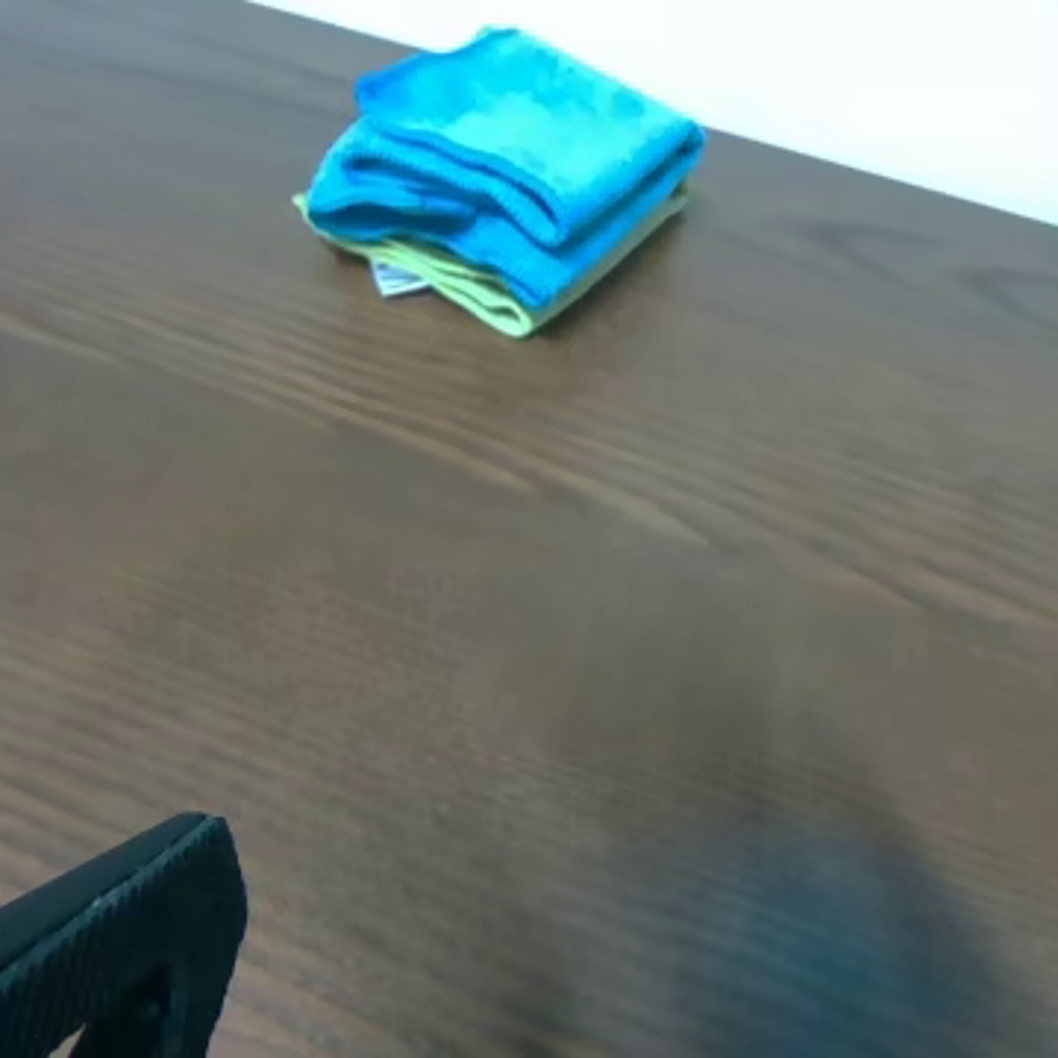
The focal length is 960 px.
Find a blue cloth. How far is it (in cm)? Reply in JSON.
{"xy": [504, 160], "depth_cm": 35.0}
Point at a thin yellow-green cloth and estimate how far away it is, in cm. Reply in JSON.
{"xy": [465, 283], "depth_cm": 38.2}
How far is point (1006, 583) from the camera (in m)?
0.34
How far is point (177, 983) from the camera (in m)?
0.09
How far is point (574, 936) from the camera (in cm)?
22.4
